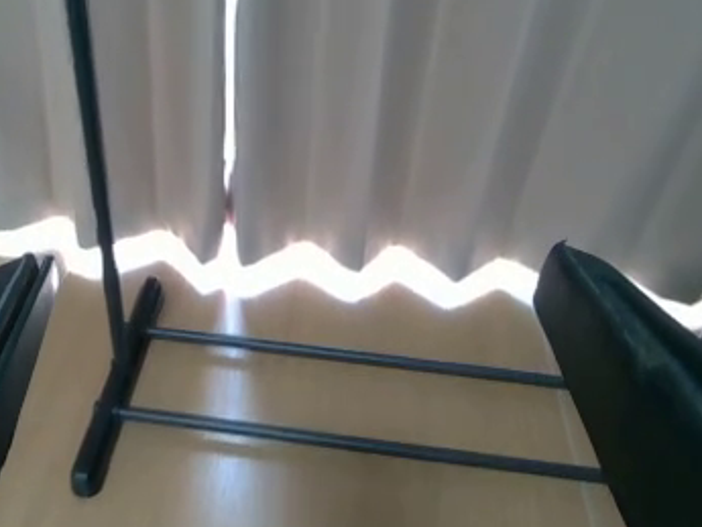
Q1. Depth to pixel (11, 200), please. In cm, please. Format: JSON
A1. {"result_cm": 114.2}

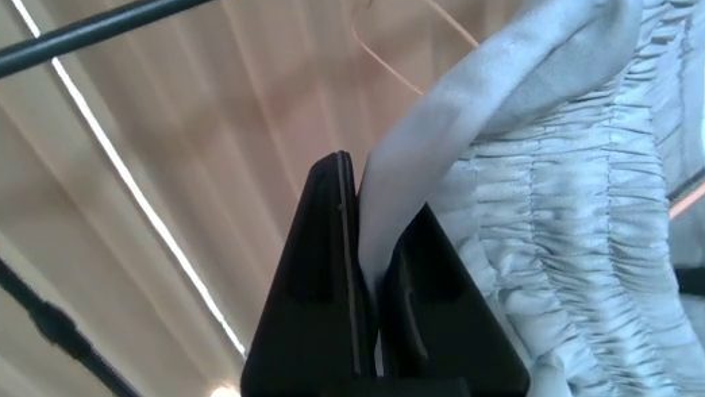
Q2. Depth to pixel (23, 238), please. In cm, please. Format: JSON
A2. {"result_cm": 78.2}

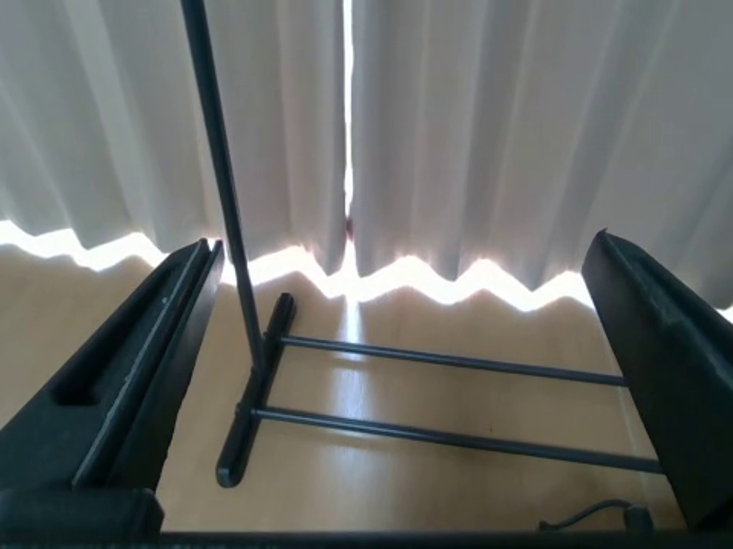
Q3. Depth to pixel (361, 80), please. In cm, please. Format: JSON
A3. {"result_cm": 84.1}

